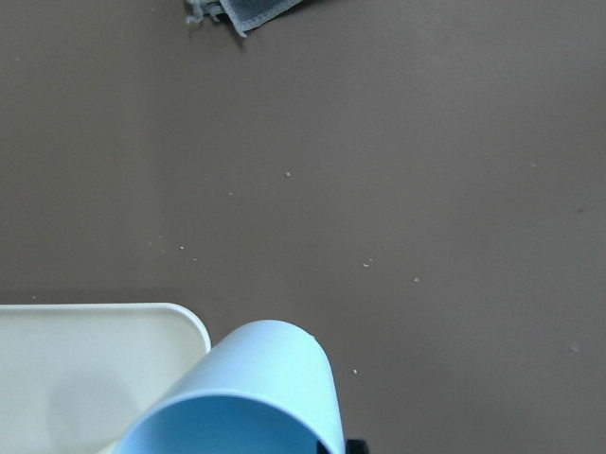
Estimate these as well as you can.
From the camera's point of view, is point (314, 18) more than 8 in away?
Answer: Yes
Estimate the camera's range to point (171, 199). Report lengths in inches. Number only.
Answer: 12.7
What is the depth value of point (342, 57)? Report lengths in inches. Number only.
Answer: 11.9
For this image, determine the depth of point (525, 72). Report lengths in inches. Number only.
Answer: 11.3
what depth is point (556, 198) at
Report lengths in inches. Number only.
Answer: 11.4
I want to know how far point (26, 37) is from the camera. Report lengths in inches. Number only.
Answer: 12.9
Guess how far point (365, 17) is from the lens. Report lengths in inches. Number only.
Answer: 11.7
What's the straight distance from point (171, 199) over to point (525, 72)? Report lengths in inches. Number only.
Answer: 10.2
